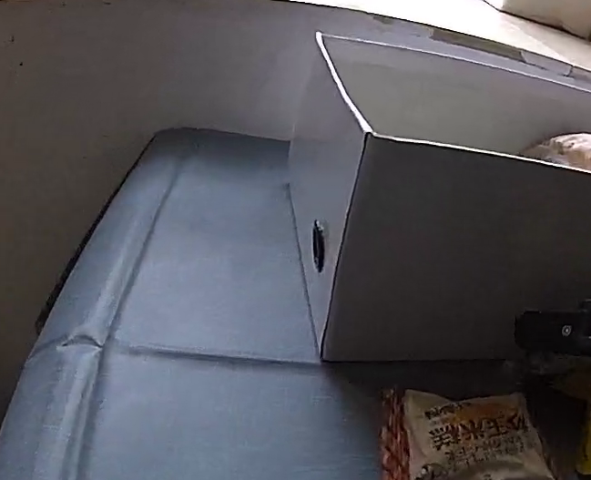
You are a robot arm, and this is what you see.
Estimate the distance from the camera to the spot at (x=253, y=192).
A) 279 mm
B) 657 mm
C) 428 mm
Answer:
C
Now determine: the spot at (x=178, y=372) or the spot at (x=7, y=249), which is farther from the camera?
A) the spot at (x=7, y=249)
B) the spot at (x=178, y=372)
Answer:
A
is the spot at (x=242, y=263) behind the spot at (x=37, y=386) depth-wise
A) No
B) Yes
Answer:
B
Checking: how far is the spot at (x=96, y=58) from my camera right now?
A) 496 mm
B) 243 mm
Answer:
A
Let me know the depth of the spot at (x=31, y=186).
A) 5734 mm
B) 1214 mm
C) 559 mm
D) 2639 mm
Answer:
C
